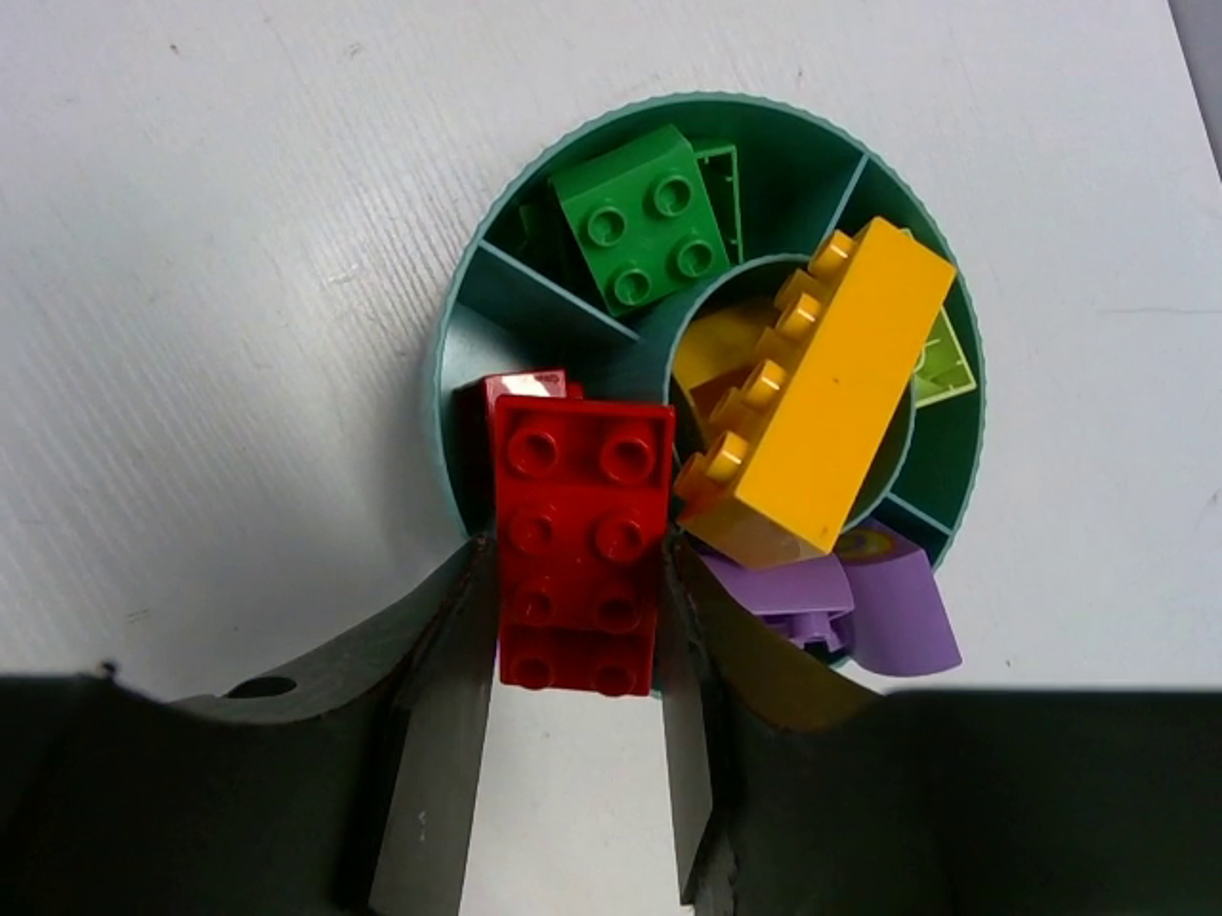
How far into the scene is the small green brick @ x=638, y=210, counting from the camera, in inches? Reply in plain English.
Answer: The estimated depth of the small green brick @ x=638, y=210 from the camera is 6.6 in.
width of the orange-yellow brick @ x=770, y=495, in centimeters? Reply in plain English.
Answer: The real width of the orange-yellow brick @ x=770, y=495 is roughly 2.6 cm.
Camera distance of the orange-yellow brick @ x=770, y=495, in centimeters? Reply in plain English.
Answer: The camera is separated from the orange-yellow brick @ x=770, y=495 by 12.2 cm.
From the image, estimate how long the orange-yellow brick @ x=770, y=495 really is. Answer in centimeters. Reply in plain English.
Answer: At full length, the orange-yellow brick @ x=770, y=495 measures close to 6.8 cm.
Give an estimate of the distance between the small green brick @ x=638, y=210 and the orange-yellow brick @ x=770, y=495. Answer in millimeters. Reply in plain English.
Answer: Between the small green brick @ x=638, y=210 and the orange-yellow brick @ x=770, y=495, the distance is 79 mm.
